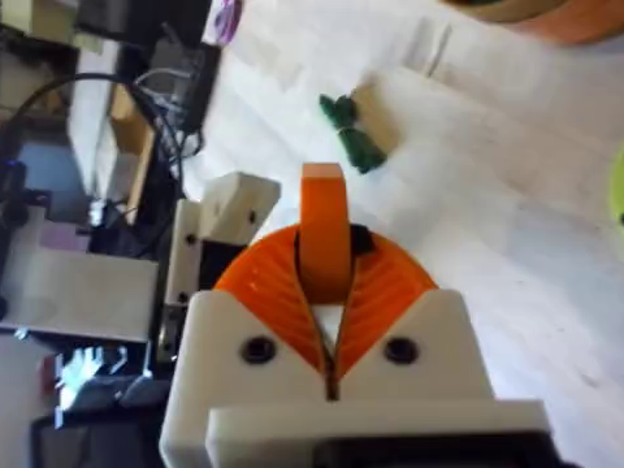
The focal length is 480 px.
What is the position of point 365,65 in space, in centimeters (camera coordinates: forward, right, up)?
(47.7, 5.5, 17.0)

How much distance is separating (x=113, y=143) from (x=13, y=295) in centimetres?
126.0

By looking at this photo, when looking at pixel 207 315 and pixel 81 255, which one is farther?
pixel 81 255

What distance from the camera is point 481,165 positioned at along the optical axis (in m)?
0.354

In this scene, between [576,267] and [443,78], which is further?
[443,78]

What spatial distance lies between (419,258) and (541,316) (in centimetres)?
11.2

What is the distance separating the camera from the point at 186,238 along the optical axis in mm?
325

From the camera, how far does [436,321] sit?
0.469 feet

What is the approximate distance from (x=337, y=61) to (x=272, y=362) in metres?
0.446

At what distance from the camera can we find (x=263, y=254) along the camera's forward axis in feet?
0.584

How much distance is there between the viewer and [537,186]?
0.316 metres

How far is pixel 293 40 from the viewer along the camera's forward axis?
0.598 metres

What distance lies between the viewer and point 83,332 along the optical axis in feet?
1.039

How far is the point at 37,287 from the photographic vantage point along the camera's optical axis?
31.4 centimetres

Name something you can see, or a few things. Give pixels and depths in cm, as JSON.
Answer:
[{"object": "orange wedge", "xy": [324, 241], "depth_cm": 18.2}]

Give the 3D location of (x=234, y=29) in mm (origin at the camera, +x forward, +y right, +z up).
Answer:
(752, -122, 325)

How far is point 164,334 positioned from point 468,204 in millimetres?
237

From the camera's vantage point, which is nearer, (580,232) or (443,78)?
(580,232)
